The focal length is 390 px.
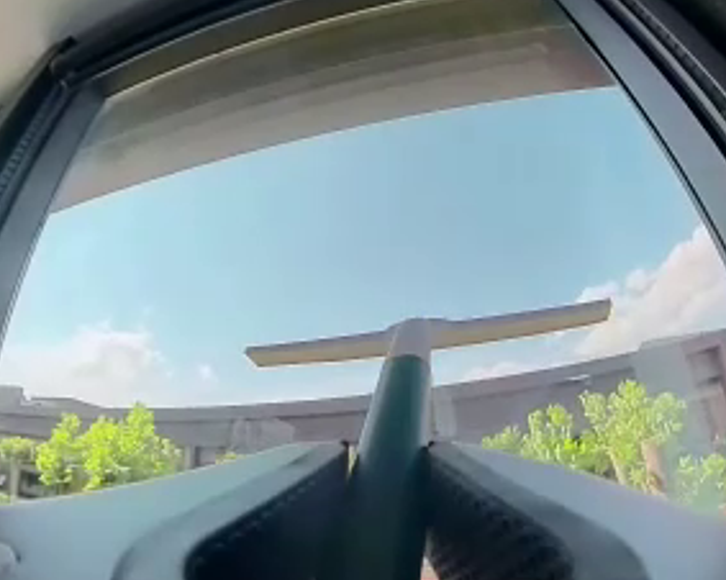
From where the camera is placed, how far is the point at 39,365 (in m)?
0.44

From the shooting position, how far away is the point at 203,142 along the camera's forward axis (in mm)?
529

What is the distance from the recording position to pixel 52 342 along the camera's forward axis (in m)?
0.45

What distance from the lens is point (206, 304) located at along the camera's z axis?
0.44 meters

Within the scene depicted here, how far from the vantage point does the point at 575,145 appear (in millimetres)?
370

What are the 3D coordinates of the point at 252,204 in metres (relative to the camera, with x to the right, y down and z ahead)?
(-0.139, -0.106, 0.475)

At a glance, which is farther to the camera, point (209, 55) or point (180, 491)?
point (209, 55)

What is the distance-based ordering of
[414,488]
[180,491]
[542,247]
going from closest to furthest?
1. [180,491]
2. [414,488]
3. [542,247]

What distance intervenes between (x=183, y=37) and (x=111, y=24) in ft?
0.75

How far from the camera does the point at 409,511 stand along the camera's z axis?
0.10 metres

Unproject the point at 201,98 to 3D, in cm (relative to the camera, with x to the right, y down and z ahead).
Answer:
(-26.0, -29.7, 55.7)

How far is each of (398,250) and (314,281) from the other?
9.6 cm

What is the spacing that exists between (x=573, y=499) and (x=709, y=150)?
0.960ft

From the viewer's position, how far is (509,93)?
0.43 metres

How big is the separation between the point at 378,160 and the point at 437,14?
0.27 m

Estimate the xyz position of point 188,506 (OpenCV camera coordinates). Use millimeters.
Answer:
(-33, 41, 67)

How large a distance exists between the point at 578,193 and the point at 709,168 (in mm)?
141

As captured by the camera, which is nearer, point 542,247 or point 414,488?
point 414,488

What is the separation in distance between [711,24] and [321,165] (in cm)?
42.4

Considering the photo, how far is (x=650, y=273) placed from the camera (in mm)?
299

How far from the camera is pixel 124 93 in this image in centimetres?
56.1

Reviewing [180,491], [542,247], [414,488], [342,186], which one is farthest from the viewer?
[342,186]
